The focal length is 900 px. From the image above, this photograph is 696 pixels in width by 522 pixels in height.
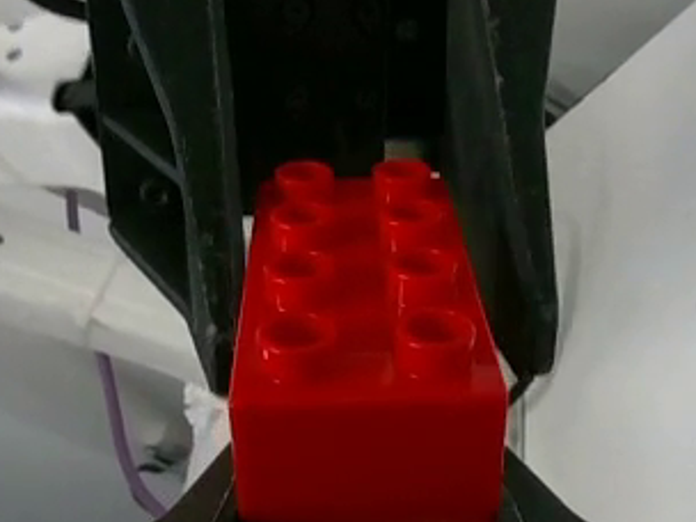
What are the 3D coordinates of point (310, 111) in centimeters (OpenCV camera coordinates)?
(-0.8, -3.2, 19.7)

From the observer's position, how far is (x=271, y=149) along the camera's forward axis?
19.9 centimetres

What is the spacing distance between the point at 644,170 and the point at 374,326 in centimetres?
49.1

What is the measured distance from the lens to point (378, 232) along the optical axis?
0.419 ft

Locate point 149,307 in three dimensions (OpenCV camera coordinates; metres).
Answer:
(-0.104, 0.025, 0.481)

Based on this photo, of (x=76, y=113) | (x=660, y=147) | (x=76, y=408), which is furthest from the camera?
(x=76, y=408)

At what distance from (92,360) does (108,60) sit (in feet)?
3.862

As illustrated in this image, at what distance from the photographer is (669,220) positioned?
0.519 metres

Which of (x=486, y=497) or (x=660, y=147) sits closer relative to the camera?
(x=486, y=497)

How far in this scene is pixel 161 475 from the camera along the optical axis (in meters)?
1.425

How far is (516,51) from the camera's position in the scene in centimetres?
15.2

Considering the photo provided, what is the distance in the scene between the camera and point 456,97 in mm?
171

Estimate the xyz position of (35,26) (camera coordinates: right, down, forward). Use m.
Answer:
(-0.120, -0.090, 0.358)

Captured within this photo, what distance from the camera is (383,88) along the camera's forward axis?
0.197 meters

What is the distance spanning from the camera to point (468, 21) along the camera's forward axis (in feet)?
0.534

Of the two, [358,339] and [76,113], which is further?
[76,113]

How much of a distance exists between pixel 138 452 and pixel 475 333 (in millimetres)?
1447

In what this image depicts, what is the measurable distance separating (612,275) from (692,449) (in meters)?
0.141

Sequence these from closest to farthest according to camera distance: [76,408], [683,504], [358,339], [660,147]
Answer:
[358,339] < [683,504] < [660,147] < [76,408]

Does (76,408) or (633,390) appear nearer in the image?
(633,390)

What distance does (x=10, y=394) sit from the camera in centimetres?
140.2

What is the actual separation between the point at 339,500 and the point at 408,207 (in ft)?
0.149

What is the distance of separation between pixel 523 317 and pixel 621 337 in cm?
39.5
